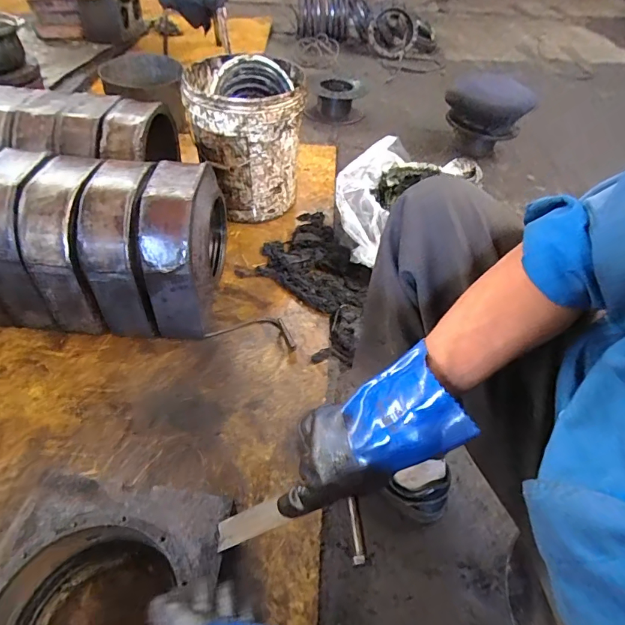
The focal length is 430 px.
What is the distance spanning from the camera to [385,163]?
1160mm

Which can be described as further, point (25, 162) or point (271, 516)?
point (25, 162)

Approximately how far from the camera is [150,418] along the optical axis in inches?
31.21

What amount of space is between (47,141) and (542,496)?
1.15 meters

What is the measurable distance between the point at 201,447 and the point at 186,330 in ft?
0.87

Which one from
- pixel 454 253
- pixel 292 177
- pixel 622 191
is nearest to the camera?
pixel 622 191

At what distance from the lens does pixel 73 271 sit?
777 millimetres

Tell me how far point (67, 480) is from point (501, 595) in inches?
25.82

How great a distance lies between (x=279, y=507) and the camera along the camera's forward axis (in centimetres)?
48.6

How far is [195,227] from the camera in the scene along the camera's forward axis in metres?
0.77

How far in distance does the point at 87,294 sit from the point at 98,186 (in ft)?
0.68

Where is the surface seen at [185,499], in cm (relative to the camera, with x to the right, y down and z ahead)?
(-17.9, 26.2, 59.0)

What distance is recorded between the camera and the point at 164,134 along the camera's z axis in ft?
3.48

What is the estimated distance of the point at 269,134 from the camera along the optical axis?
1037 millimetres

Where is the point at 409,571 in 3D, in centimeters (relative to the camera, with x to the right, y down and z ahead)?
(14.7, 39.6, 65.4)

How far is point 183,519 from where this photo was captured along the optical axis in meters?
0.57

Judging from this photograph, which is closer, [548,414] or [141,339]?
[548,414]

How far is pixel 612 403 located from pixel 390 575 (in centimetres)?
45.8

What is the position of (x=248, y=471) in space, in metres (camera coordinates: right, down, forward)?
(-0.112, 0.277, 0.740)

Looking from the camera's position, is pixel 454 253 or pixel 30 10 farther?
pixel 30 10

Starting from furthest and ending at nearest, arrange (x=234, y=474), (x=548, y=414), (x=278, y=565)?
(x=234, y=474)
(x=278, y=565)
(x=548, y=414)

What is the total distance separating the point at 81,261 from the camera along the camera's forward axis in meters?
0.77

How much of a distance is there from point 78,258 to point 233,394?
0.38 metres
